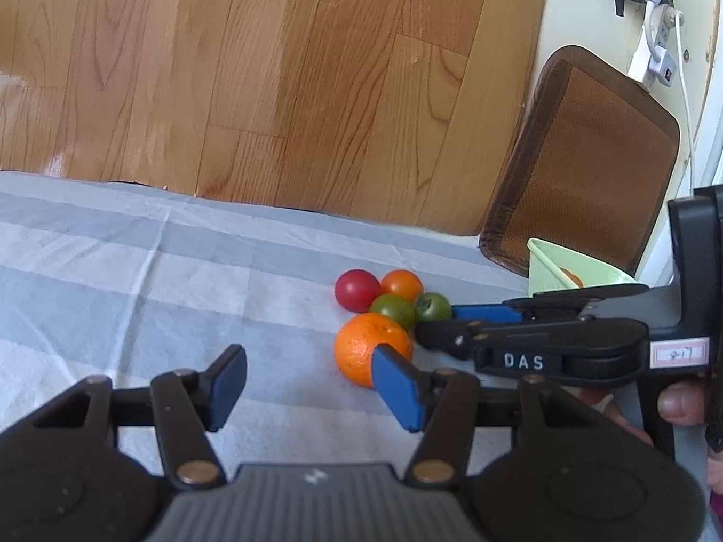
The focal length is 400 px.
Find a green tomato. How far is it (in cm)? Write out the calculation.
Pixel: (401, 309)
Opposite edges: (375, 298), (415, 319)
Size in the image = sqrt((415 - 375)^2 + (319 - 298)^2) = 45 px
True size: about 2.8 cm
Distance from the camera = focal length * true size / size in the image = 400 * 2.8 / 45 = 24.9 cm
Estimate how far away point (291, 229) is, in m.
0.39
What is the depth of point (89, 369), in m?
0.16
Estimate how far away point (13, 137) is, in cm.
35.1
